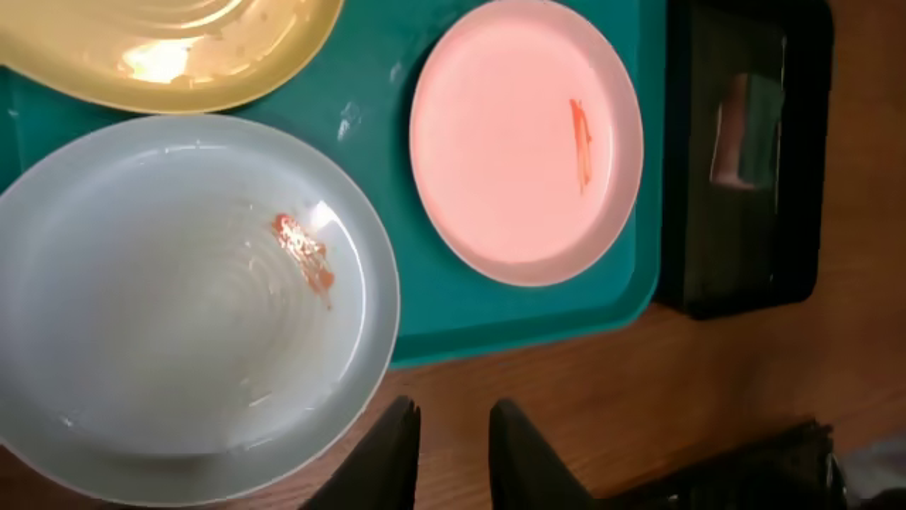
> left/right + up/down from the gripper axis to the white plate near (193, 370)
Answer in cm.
The gripper should go 13.3 cm left and 8.3 cm down.
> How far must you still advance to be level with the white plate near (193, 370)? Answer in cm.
Estimated 11.3 cm.
